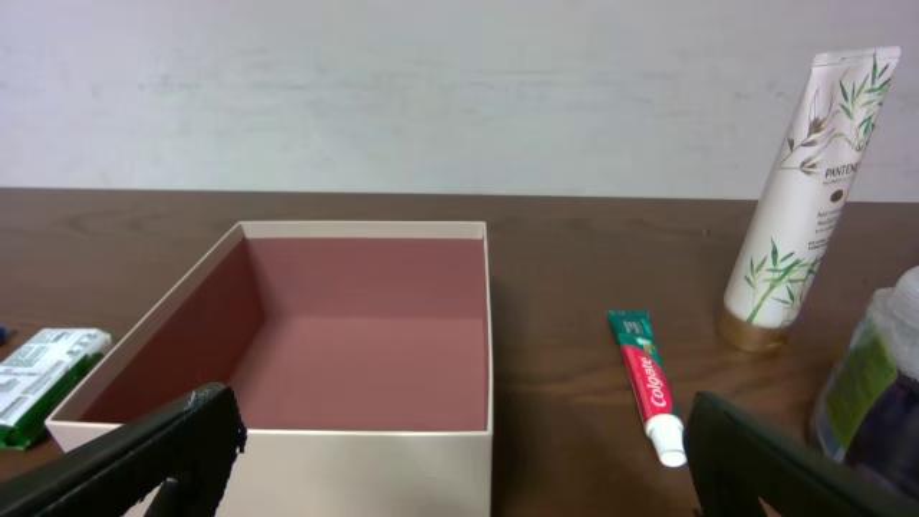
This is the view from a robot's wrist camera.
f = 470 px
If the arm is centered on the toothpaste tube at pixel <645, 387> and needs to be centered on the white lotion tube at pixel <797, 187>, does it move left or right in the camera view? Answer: Right
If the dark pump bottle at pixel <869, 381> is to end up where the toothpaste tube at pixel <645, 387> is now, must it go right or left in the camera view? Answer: Left
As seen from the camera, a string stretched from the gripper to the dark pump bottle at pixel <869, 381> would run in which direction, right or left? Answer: Right
